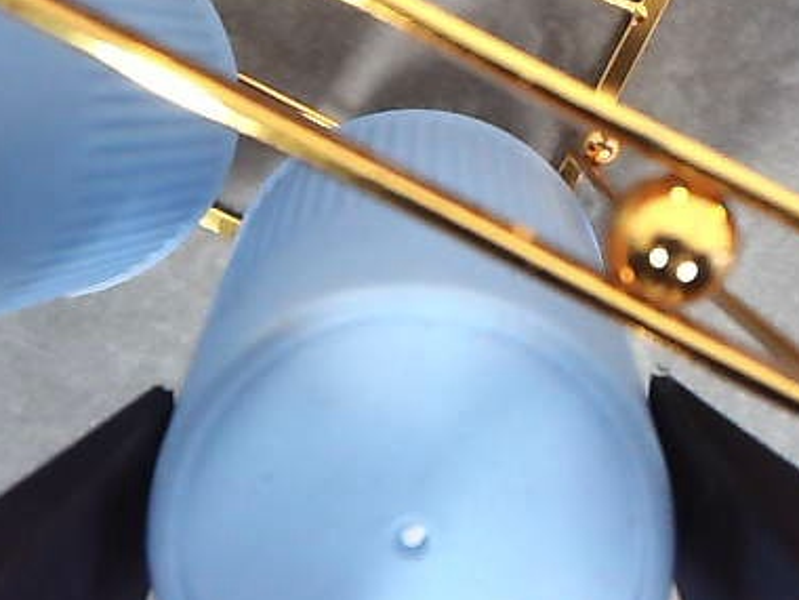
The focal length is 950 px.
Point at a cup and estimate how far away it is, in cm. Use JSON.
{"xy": [413, 497], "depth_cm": 9.7}
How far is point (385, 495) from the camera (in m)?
0.10
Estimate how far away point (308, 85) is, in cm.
23.4
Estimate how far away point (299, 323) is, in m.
0.09
